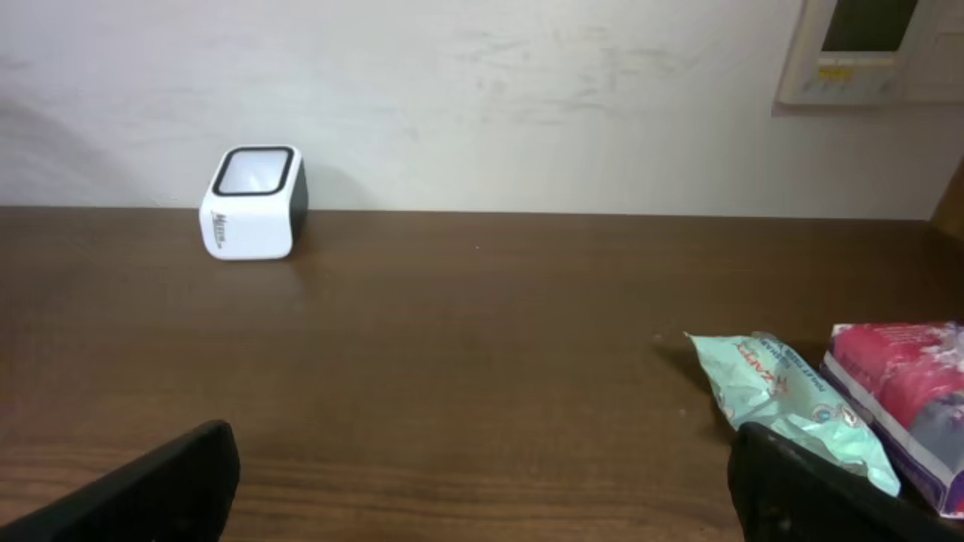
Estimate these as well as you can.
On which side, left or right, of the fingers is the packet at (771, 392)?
Right.
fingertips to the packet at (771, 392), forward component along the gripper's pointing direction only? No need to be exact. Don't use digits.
Seventeen centimetres.
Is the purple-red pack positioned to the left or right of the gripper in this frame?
Right.
